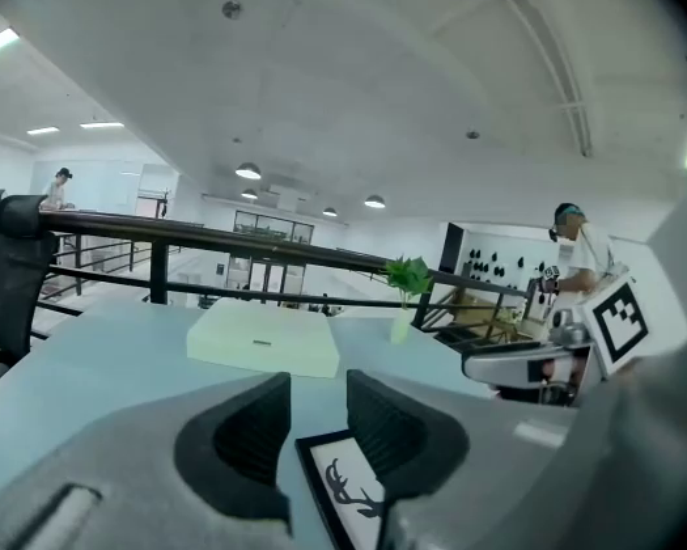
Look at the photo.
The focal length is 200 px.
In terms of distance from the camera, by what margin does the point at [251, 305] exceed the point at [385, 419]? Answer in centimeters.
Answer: About 45.8 centimetres
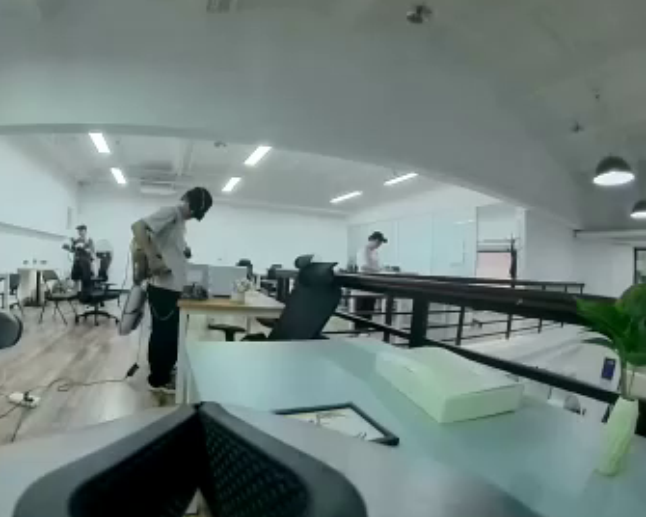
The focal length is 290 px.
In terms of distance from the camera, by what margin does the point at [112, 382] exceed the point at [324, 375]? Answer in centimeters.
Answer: About 102.1 centimetres
